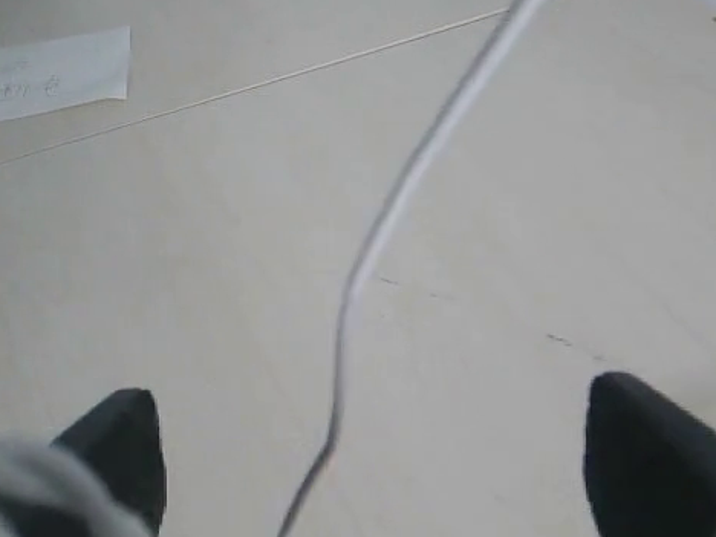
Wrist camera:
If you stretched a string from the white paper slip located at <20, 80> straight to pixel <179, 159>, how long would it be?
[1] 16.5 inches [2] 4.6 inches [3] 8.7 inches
3
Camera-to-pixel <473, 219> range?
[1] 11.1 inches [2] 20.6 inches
2
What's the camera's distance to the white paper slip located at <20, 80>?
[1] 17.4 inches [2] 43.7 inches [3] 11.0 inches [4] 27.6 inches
4
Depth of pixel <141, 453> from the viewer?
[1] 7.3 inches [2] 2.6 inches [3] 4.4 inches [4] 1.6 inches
3
